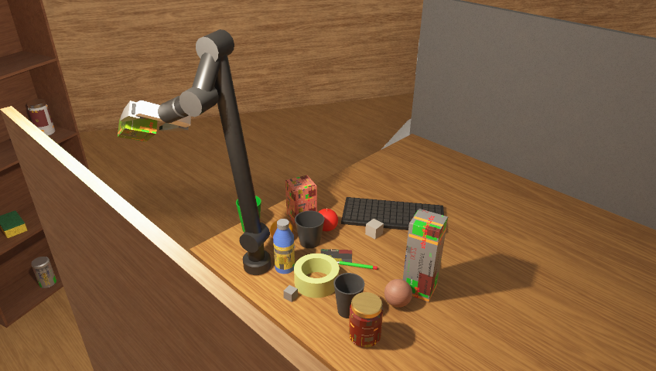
What's the camera depth reading for the box near x=138, y=129?
A: 1124 cm
B: 539 cm
C: 124 cm
D: 258 cm
C
For this photo, is the bottle near x=284, y=247 or the point at x=356, y=221 closer to the camera?
A: the bottle near x=284, y=247
B: the point at x=356, y=221
A
In this image, is the cup near x=309, y=234 over 220 cm away from the camera?
A: No
B: Yes
A
is the point at x=269, y=212 behind the point at x=475, y=134 depth-wise
A: Yes
B: No
B
In the actual world, the cup near x=309, y=234 is how far from the point at x=278, y=227?
A: 14 cm
B: 28 cm
C: 56 cm
D: 7 cm
A
